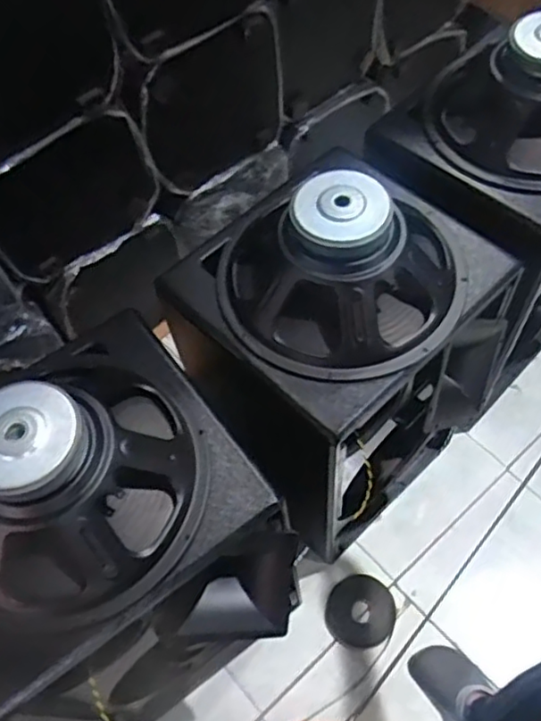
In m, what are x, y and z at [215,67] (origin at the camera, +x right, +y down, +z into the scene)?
(-0.112, -0.600, 1.333)

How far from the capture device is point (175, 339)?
1.178 meters

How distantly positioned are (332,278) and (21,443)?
0.435 metres

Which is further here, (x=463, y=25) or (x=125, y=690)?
(x=463, y=25)

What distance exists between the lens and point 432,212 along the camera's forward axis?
3.319ft

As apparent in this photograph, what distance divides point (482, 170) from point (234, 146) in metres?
0.656

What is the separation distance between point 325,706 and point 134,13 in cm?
136.4

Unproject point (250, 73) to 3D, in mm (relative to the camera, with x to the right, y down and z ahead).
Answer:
(-42, -612, 1388)

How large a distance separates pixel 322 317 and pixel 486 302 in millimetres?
273

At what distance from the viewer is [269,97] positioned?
145.7 cm

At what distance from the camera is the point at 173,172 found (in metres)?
1.453

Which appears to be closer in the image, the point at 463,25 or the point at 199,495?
the point at 199,495

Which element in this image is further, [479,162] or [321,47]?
[321,47]

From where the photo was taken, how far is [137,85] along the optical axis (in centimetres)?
120.7

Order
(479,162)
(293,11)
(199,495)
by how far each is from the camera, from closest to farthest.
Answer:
(199,495) → (479,162) → (293,11)

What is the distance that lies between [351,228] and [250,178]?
32.80 inches

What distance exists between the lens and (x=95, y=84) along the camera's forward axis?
109.0 cm

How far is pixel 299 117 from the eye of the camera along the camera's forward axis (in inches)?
64.22

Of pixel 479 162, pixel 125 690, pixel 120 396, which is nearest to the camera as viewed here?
pixel 120 396

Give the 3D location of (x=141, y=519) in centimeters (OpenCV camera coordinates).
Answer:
(-16.1, 20.0, 79.2)

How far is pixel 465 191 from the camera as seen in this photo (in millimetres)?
1071

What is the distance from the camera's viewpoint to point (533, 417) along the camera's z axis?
154.3 cm

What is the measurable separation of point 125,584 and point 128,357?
1.023 feet
